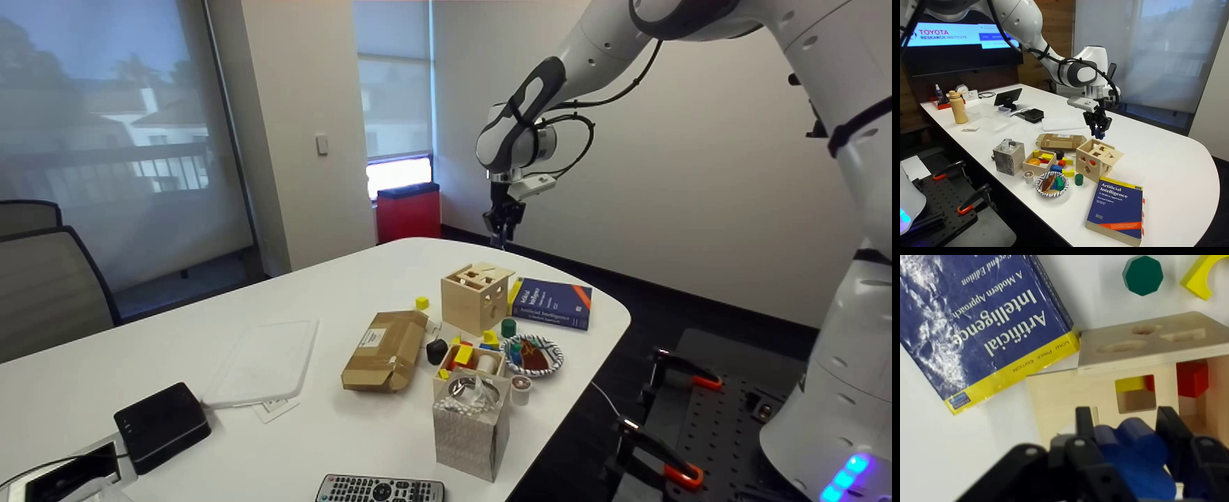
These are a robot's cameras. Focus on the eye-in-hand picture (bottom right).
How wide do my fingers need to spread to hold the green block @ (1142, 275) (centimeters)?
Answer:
The green block @ (1142, 275): about 4.3 centimeters.
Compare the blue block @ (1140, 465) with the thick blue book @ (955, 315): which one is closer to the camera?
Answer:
Looks like the blue block.
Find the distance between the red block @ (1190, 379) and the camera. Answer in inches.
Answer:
13.6 inches, roughly.
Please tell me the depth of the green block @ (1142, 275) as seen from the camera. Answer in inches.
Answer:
13.5 inches from the camera.
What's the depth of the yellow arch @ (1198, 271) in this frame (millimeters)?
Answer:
Maybe 345 millimeters.
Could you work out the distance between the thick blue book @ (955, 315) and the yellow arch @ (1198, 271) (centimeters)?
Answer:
It comes to 27.0 centimeters.
